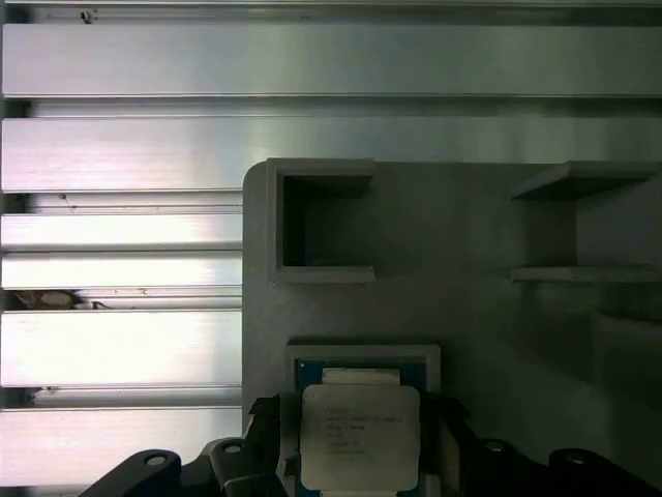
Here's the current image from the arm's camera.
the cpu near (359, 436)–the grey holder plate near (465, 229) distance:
3in.
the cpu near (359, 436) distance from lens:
6in.
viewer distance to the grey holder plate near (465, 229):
6in.
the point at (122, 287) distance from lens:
7in.
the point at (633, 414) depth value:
6in.
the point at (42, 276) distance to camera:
7in.
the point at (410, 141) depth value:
7in.
